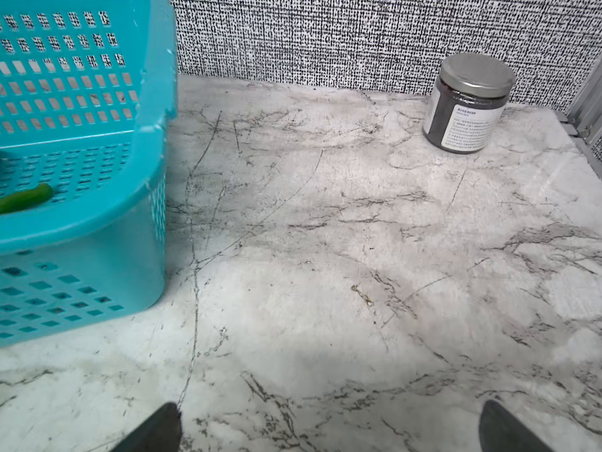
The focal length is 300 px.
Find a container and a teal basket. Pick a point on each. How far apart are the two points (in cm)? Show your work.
Container: pixel (474, 82), depth ≈ 25.8 cm
Teal basket: pixel (44, 76), depth ≈ 24.1 cm
Offset across the image ≈ 35.3 cm
Depth offset = 25.8 - 24.1 = 1.7 cm
Total distance = √(offset across the image² + depth offset²) = √(35.3² + 1.7²) = 35.3 cm
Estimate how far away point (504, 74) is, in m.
0.267
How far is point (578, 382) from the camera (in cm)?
17.9
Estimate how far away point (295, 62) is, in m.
0.365
